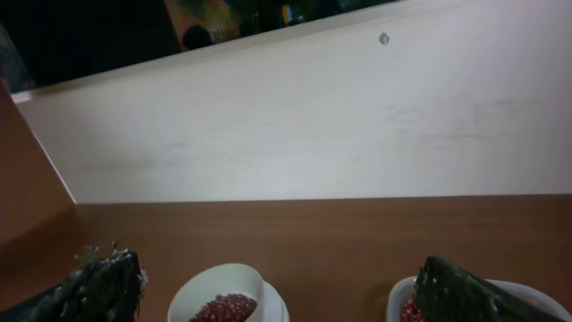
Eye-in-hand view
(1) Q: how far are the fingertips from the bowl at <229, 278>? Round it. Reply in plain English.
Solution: Straight-line range from the fingertips to the bowl at <229, 278>: 35 cm.
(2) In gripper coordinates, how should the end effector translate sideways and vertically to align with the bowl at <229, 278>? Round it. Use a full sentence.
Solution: The sideways and vertical offset from the gripper's axis to the bowl at <229, 278> is 8 cm left and 25 cm down.
